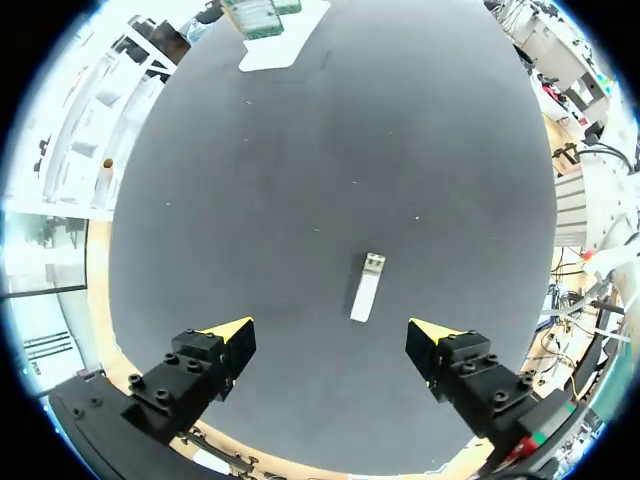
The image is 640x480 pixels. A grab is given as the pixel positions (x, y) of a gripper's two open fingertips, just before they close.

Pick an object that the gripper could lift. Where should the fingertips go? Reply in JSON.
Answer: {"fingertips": [[345, 282], [387, 292]]}

